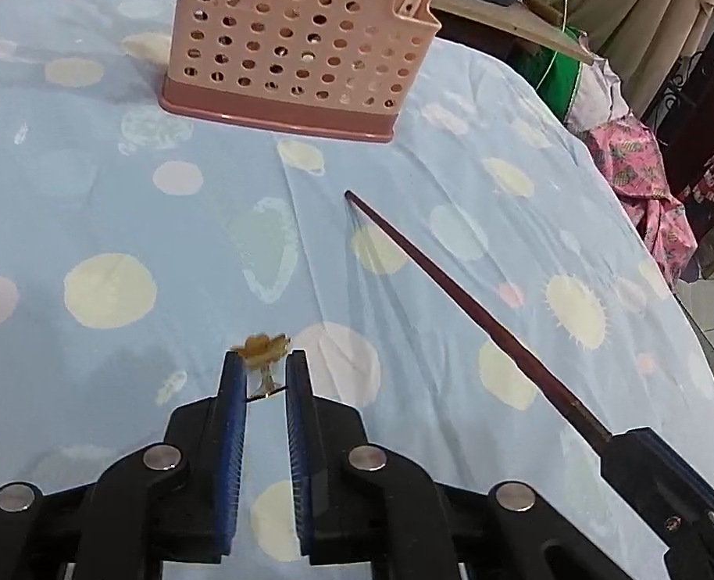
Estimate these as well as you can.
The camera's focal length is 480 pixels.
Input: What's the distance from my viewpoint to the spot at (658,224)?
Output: 882 mm.
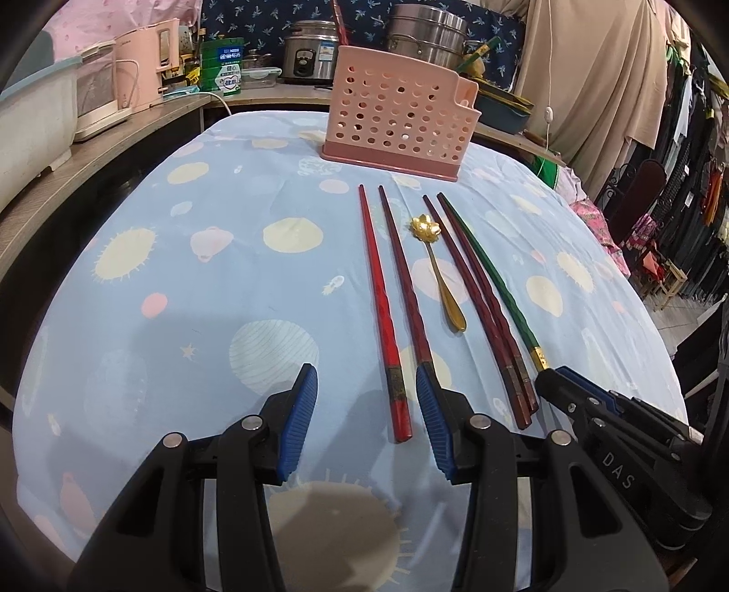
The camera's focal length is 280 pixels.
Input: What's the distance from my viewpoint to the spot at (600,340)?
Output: 190 mm.
